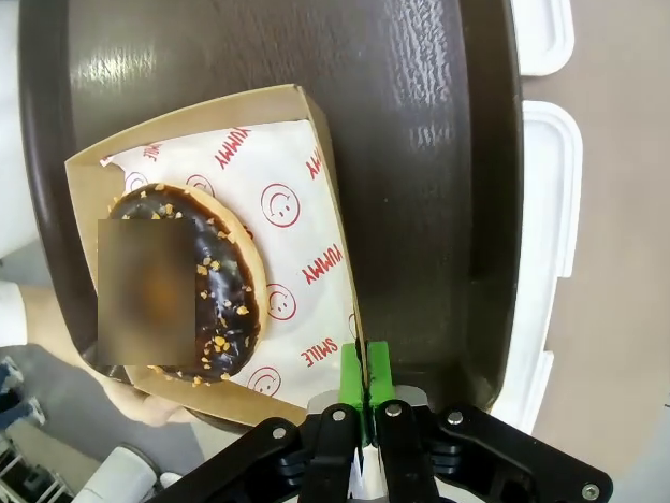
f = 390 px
(1) Tell me the distance from the viewpoint to the chocolate donut at <219, 283>. Tell me briefly.
Solution: Somewhere near 0.144 m.
(2) Next: point <497, 453> or point <169, 476>, which is closer to the camera? Tell me briefly.
Solution: Point <497, 453>, by the look of it.
(3) Tell me the distance from the camera to point <104, 205>. Tell me briefly.
Solution: Looks like 0.174 m.
(4) What is the distance between the camera and point <150, 190>? Tell me briefly.
Solution: Point <150, 190> sits about 0.146 m away.
